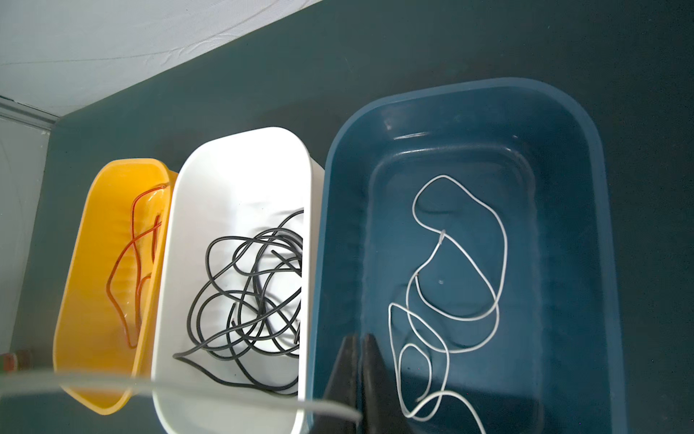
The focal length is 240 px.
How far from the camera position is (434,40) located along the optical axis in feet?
0.79

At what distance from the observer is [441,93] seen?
0.16 m

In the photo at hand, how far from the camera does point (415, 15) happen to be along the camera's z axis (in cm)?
25.4

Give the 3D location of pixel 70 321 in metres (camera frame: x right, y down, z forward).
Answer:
(-0.352, 0.127, 0.296)

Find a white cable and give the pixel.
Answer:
[499, 241]

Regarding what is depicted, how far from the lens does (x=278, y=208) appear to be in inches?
10.74

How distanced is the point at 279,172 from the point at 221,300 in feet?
0.50

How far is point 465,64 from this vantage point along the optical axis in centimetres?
22.6

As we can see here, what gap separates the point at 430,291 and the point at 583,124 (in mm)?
142

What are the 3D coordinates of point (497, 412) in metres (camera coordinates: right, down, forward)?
(0.098, 0.136, 0.174)

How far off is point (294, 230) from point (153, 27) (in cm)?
36.7

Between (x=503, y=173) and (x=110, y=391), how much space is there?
0.44 metres

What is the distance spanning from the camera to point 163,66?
415 mm

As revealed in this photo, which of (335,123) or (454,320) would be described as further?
(335,123)

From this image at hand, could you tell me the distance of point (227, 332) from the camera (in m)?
0.24

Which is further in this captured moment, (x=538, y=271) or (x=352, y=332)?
(x=352, y=332)

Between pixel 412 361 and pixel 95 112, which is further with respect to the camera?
pixel 95 112

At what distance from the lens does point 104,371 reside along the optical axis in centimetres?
29.0
